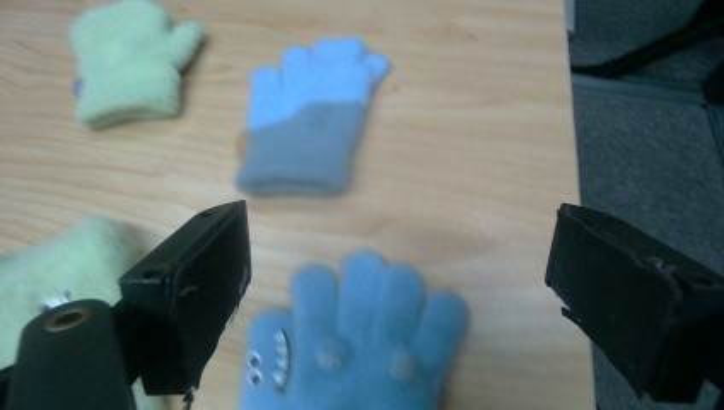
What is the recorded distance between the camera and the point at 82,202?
8.00 inches

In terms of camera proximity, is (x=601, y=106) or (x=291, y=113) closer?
(x=291, y=113)

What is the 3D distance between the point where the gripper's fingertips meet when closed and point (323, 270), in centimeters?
6.8

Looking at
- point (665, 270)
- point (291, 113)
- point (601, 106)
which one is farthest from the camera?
point (601, 106)

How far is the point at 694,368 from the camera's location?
0.201 feet

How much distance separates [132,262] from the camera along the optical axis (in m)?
0.162

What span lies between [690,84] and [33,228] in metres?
1.450

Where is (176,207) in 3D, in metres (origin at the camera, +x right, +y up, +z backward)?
(-0.099, -0.002, -0.198)

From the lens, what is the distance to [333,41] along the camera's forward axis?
0.846 ft

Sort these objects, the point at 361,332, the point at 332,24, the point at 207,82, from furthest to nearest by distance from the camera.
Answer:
the point at 332,24 > the point at 207,82 > the point at 361,332

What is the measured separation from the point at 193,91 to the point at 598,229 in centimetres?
24.9

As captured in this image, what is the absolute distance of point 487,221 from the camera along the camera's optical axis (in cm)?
18.6

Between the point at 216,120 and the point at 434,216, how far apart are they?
0.147 m

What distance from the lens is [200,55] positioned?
26.8cm

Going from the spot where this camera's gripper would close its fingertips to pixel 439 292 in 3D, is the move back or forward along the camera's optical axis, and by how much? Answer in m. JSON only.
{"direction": "forward", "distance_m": 0.049}

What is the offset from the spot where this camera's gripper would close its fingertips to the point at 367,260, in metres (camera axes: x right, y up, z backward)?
(-0.006, -0.019, -0.059)

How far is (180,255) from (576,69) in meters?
1.301

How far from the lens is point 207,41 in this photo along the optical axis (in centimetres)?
27.7

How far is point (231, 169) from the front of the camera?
0.210 m

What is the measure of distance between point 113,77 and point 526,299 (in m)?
0.268

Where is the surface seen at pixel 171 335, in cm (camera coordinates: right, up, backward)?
(-3.3, -2.3, -6.4)

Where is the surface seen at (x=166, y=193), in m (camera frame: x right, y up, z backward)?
(-0.107, 0.006, -0.204)

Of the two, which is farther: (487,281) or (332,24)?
(332,24)

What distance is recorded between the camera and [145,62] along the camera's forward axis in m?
0.237

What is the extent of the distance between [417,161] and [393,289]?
7.8 centimetres

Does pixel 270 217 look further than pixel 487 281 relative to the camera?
Yes

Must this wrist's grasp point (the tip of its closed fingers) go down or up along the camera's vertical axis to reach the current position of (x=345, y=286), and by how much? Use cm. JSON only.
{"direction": "down", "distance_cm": 2.9}
